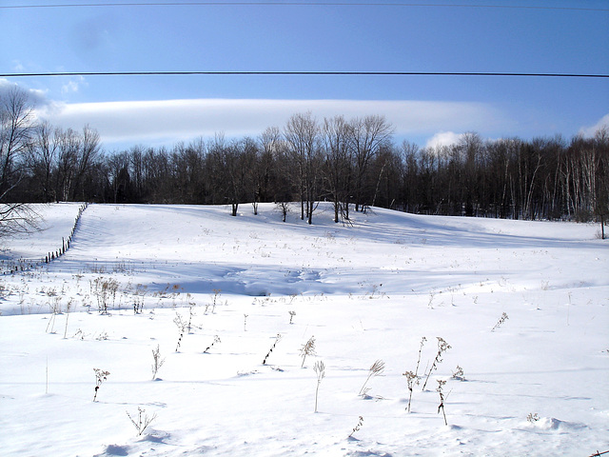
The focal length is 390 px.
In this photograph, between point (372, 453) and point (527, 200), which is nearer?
point (372, 453)

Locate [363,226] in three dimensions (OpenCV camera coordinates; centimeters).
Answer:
(681, -28, 4484)

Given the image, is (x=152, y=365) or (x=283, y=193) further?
(x=283, y=193)

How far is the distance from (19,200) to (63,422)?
119 ft

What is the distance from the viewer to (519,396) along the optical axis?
157 inches

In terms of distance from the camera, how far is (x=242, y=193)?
158 ft

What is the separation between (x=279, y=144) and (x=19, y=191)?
33628 millimetres

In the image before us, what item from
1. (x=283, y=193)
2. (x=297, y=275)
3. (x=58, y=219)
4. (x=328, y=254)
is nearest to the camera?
(x=297, y=275)

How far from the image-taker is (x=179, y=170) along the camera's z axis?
2938 inches

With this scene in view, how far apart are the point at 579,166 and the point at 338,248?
54368 mm

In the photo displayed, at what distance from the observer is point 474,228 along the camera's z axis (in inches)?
1891

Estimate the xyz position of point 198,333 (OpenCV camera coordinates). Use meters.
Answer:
(-1.97, 1.95, 7.16)

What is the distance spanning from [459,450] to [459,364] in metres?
2.54

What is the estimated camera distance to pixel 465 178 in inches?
2948

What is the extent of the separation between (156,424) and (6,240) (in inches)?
1351

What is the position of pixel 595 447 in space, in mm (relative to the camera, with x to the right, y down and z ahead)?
(2208, 1666, 2926)

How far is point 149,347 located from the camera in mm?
6117

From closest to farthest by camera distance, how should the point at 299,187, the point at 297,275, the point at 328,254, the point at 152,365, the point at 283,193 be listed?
1. the point at 152,365
2. the point at 297,275
3. the point at 328,254
4. the point at 299,187
5. the point at 283,193

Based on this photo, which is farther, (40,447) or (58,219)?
(58,219)

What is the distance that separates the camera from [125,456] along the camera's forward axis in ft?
8.88

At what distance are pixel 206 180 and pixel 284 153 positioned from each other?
15868 millimetres

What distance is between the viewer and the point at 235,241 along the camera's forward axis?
102 feet

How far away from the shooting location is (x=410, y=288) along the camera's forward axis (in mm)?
15523
